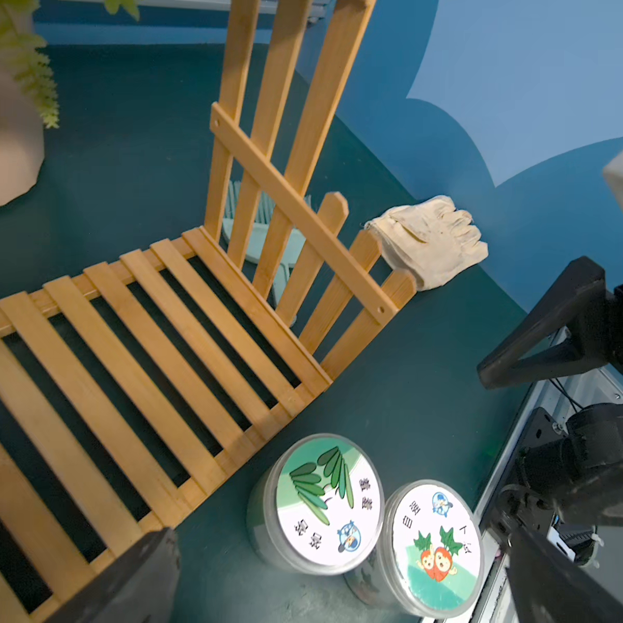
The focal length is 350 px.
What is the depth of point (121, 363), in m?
0.276
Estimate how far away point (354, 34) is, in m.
0.183
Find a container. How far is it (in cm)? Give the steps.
Location: (315, 500)
Edges: (272, 467), (367, 555)
Size in pixels = √((367 − 272)² + (555 − 467)²) = 129 px
True size ≈ 8.0 cm
Depth = focal length × true size ÷ size in pixels = 350 × 8.0 ÷ 129 = 21.7 cm
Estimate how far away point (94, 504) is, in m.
0.230
